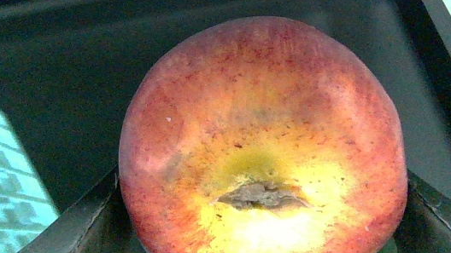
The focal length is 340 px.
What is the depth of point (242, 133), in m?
0.07
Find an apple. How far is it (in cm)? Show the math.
Pixel: (263, 170)
Edges: (119, 155), (403, 155)
Apparent size = 403 − 119 = 284 px
Physical size ≈ 6.2 cm
Distance = focal length × physical size / apparent size = 340 × 6.2 / 284 = 7.4 cm
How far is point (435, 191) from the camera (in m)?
0.08
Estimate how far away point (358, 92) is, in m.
0.07
